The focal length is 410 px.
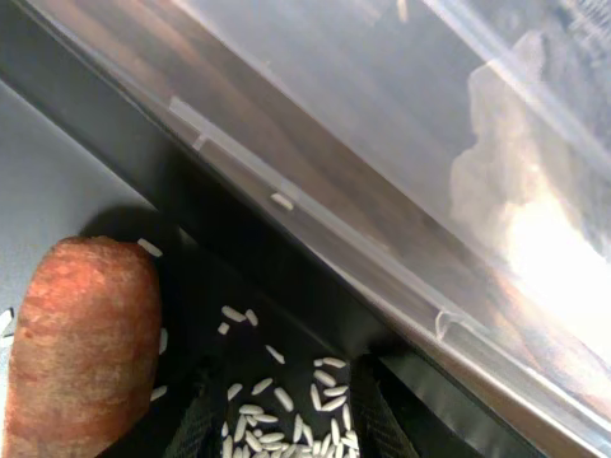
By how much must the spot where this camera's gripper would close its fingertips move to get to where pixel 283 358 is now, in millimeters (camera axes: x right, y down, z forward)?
(0, 1, 15)

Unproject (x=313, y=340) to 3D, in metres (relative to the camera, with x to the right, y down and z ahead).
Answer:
(0.002, 0.030, 0.113)

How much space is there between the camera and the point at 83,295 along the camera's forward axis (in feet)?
0.24

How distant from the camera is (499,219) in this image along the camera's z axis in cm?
13.2

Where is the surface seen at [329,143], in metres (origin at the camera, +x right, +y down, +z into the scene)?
(0.006, -0.023, 0.113)

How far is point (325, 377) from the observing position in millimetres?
114

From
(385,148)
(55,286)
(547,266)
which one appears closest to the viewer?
(55,286)

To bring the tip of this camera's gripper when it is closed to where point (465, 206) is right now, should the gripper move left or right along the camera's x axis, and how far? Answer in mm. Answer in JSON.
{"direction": "right", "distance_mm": 54}

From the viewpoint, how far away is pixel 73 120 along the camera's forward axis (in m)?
0.09

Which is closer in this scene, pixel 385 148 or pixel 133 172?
pixel 133 172

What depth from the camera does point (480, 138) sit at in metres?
0.13

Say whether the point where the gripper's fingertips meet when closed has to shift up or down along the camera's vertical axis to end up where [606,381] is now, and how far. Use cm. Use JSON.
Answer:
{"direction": "down", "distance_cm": 1.9}

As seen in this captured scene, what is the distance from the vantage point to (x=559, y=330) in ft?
0.46

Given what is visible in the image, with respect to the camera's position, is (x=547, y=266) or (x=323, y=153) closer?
(x=323, y=153)

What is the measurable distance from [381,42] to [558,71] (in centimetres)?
6.5

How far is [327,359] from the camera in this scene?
0.11 meters

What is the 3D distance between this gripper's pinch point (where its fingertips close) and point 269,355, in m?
0.01

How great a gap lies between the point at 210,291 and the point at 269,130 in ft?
0.14

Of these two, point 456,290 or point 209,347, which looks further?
point 456,290

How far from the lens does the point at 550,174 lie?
139 millimetres

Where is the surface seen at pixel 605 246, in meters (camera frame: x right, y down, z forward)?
(0.103, 0.006, 0.147)

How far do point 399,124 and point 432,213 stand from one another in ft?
0.09

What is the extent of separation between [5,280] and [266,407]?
0.07 m

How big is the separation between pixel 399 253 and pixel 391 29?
6.4 cm

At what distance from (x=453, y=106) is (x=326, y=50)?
4.3 cm

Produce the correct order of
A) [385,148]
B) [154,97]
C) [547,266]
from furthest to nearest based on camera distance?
[547,266]
[385,148]
[154,97]

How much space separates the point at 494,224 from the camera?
0.13 meters
